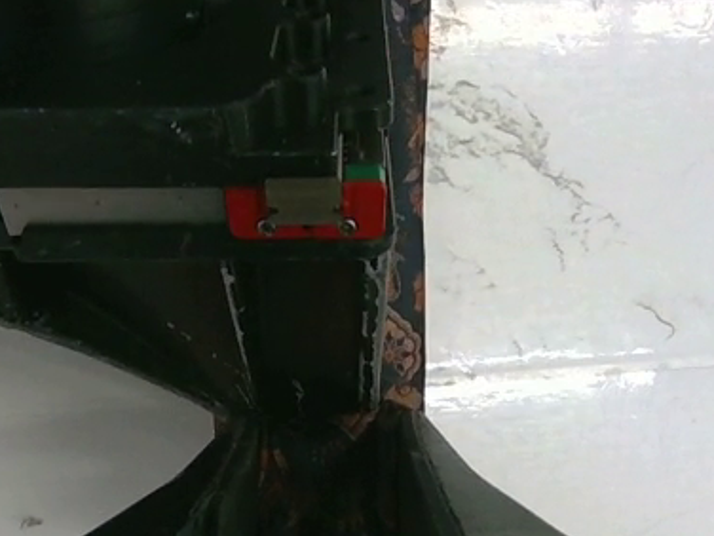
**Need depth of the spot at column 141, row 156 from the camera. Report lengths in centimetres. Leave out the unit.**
8.7

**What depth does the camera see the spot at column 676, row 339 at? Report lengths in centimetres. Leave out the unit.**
18.8

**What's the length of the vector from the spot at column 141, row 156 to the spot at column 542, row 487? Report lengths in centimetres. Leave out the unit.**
14.3

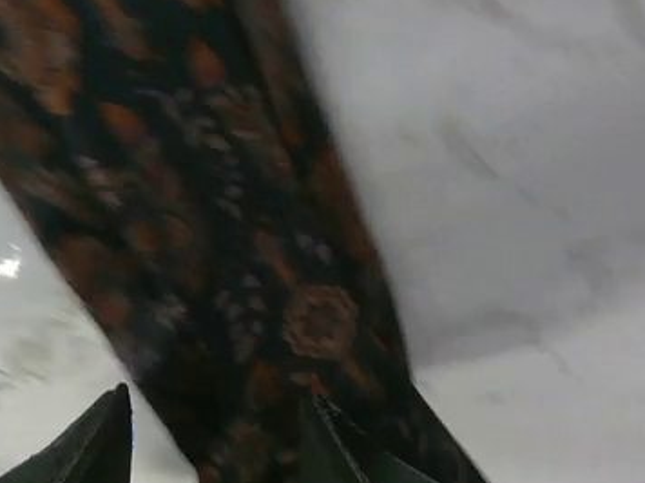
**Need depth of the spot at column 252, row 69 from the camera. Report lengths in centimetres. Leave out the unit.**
12.1

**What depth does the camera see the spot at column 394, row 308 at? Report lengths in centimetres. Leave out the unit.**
16.3

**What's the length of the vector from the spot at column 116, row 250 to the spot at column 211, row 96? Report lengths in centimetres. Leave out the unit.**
4.0

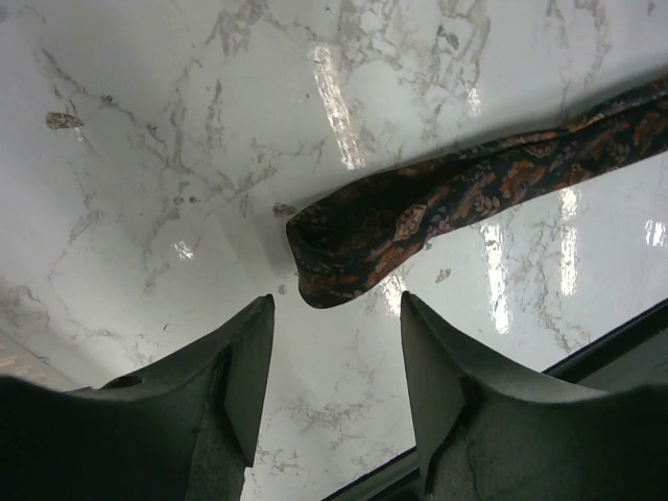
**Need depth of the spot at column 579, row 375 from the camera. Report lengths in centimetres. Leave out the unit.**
34.7

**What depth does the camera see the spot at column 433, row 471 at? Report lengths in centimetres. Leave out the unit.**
9.5

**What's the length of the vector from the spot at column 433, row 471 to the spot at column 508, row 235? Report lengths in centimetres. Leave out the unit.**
17.6

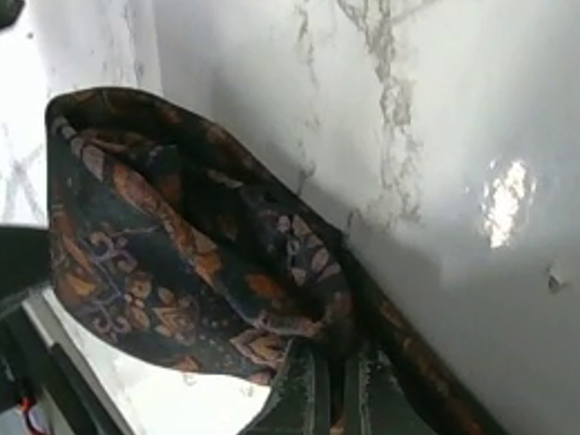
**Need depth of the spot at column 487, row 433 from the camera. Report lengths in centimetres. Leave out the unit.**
12.8

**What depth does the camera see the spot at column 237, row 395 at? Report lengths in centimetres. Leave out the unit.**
22.9

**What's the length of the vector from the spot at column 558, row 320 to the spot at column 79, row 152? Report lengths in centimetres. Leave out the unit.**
8.9

